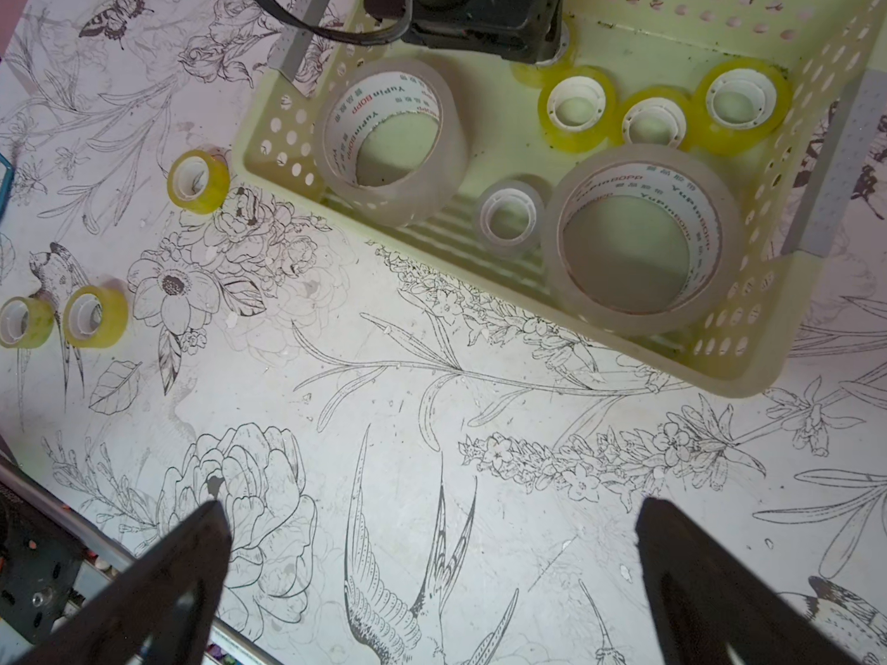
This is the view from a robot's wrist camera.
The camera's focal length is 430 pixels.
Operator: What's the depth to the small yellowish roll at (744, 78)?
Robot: 0.255 m
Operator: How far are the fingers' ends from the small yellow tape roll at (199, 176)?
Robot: 0.360 m
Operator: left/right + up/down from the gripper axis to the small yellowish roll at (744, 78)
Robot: Right: 0.183 m, up: 0.077 m
